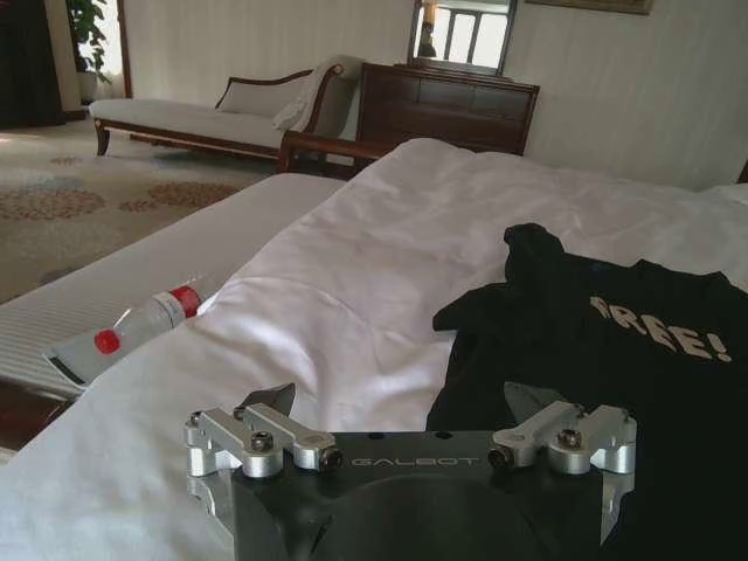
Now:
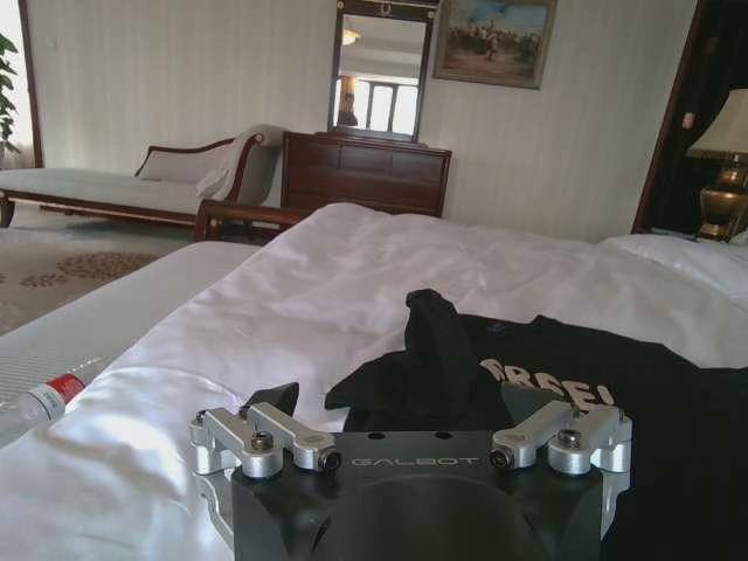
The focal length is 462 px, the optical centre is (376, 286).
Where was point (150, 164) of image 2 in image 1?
[229, 96]
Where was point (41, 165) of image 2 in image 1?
[130, 95]
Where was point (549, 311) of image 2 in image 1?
[653, 256]
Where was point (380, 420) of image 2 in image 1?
[489, 345]
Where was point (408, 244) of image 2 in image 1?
[496, 182]
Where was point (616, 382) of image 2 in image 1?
[727, 332]
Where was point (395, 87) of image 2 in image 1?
[478, 14]
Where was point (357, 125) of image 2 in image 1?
[435, 57]
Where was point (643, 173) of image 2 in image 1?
out of view
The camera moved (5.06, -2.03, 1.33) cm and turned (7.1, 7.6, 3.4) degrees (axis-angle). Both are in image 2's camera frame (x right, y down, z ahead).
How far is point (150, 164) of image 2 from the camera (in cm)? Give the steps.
Match in image 1: (229, 96)
Lens distortion: small
Without the rotation = (229, 96) rotated by (-7.1, -7.6, -3.4) degrees = (156, 163)
Disparity in x = 156 − 150 = 6 px, too small to triangulate
Depth by eye ≈ 361.6 cm
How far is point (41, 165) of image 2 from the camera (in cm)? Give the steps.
Match in image 1: (130, 95)
Lens distortion: small
Without the rotation = (130, 95) rotated by (-7.1, -7.6, -3.4) degrees = (48, 163)
Disparity in x = 48 − 41 = 7 px, too small to triangulate
Depth by eye ≈ 379.1 cm
